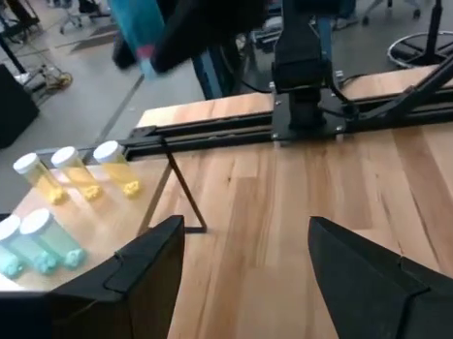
the yellow bottle at pixel (109,156) side relative to gripper (left/right)	left
sensor-to-yellow bottle at pixel (109,156) distance (mm)	311
